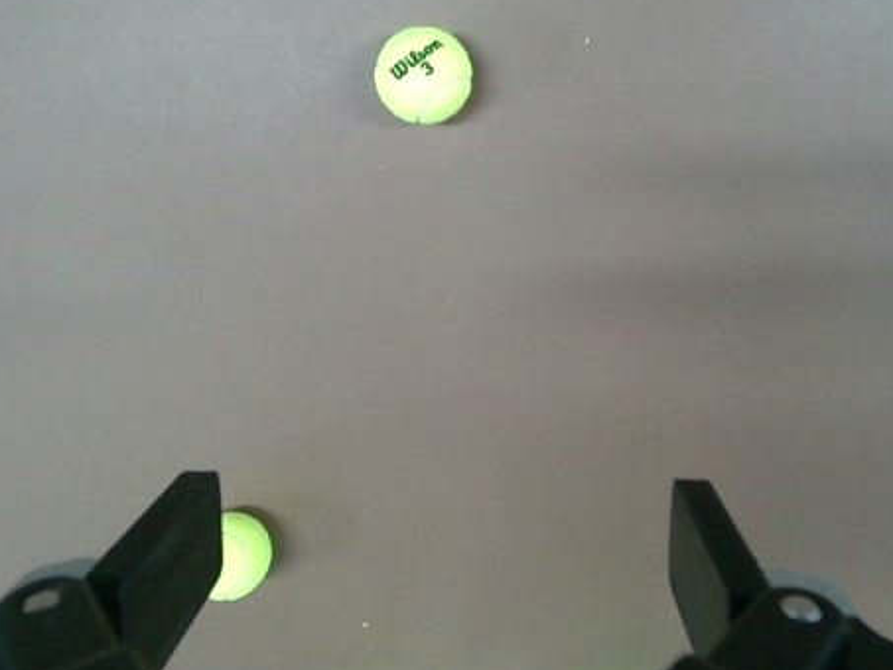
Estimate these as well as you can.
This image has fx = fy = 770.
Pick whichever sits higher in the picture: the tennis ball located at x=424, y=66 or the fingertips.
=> The tennis ball located at x=424, y=66.
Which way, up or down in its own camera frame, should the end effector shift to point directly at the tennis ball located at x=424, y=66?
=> Up.
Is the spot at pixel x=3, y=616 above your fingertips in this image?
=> No.
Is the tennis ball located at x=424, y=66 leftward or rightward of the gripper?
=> Left.
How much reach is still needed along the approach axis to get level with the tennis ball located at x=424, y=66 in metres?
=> 0.369 meters.
